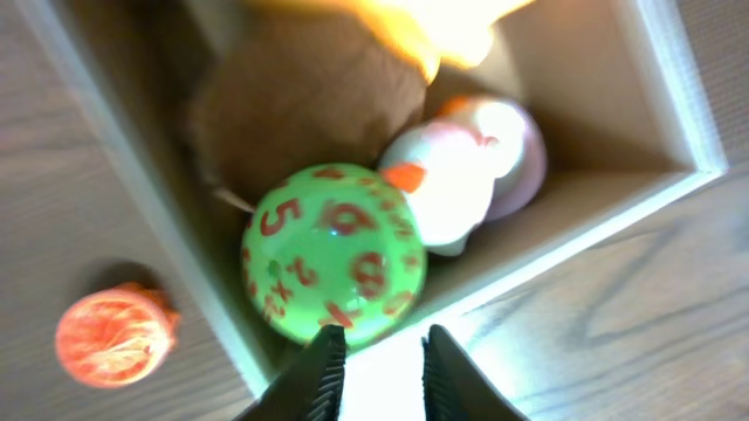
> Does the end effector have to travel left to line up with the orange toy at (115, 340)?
yes
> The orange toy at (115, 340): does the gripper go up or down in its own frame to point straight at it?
down
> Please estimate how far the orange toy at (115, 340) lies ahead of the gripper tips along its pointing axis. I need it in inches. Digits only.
2.9
